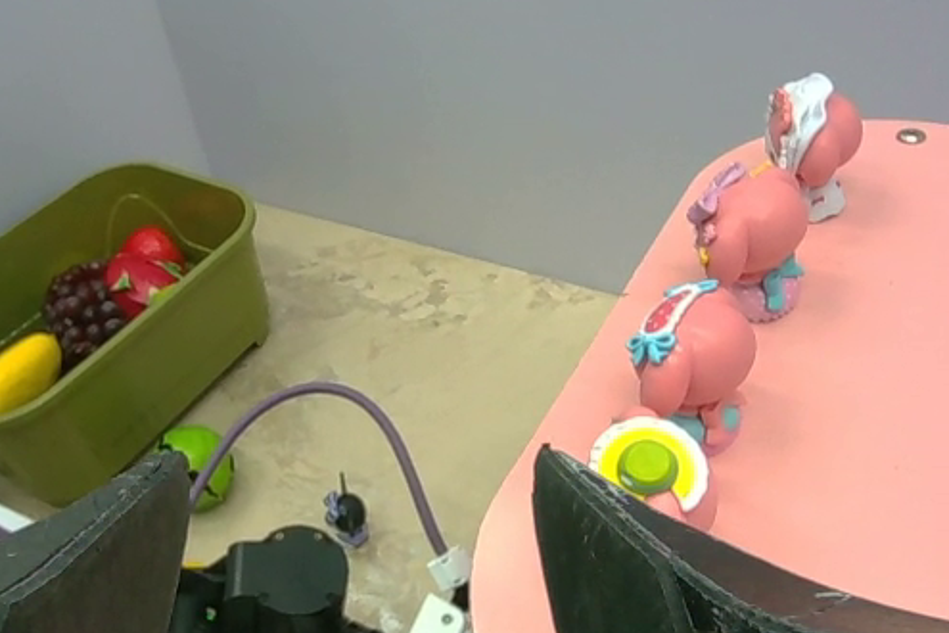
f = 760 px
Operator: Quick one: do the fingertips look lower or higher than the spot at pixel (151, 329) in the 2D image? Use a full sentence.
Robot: In the 2D image, the fingertips appear lower than the spot at pixel (151, 329).
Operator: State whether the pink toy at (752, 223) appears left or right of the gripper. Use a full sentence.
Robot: In the photo, the pink toy at (752, 223) is found to the right of the gripper.
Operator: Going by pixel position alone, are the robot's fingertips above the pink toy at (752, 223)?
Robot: No.
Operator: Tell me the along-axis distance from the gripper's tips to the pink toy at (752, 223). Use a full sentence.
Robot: Looking down the gripper's axis, the fingertips are behind the pink toy at (752, 223) by 14.8 cm.
